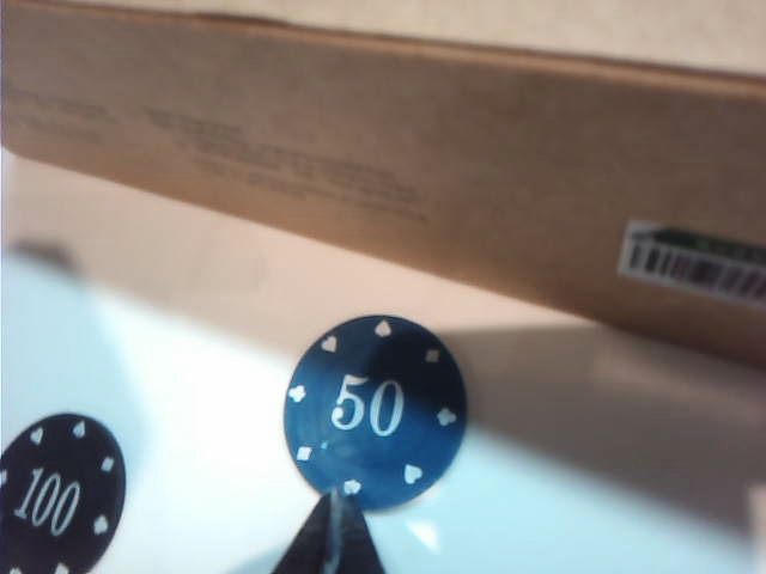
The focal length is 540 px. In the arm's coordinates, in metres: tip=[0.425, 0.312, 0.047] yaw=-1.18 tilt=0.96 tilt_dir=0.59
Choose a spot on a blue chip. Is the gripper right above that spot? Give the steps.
Blue chip: at (375, 411)
Spot straight below the gripper: (361, 498)
Gap right in the image ≈ 0.002 m
Gap up in the image ≈ 0.016 m
Image right, in the arm's axes = (cos(yaw), sin(yaw)) = (cos(-1.18), sin(-1.18)) = (0.381, -0.925)
Image up, in the arm's axes = (-sin(yaw), cos(yaw)) = (0.925, 0.381)
Move = gap right × image right + gap up × image up = 0.002 × (0.381, -0.925) + 0.016 × (0.925, 0.381) = (0.016, 0.004) m
Goal = tip + move = (0.425, 0.312) + (0.016, 0.004) = (0.441, 0.316) m
Length of the move = √(0.016² + 0.004²) = 0.016 m
Lined up (within 0.02 m)? 0.016 < 0.02, so yes
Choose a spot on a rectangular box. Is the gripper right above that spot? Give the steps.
Rectangular box: at (395, 142)
Spot straight below the gripper: (361, 498)
Gap right in the image ≈ 0.020 m
Gap up in the image ≈ 0.045 m
Image right, in the arm's axes = (cos(yaw), sin(yaw)) = (cos(-1.18), sin(-1.18)) = (0.381, -0.925)
Image up, in the arm's axes = (-sin(yaw), cos(yaw)) = (0.925, 0.381)
Move = gap right × image right + gap up × image up = 0.020 × (0.381, -0.925) + 0.045 × (0.925, 0.381) = (0.049, -0.001) m
Goal = tip + move = (0.425, 0.312) + (0.049, -0.001) = (0.474, 0.311) m
Length of the move = √(0.049² + (-0.001)²) = 0.049 m
Lined up (within 0.02 m)? 0.049 ≥ 0.02, so no
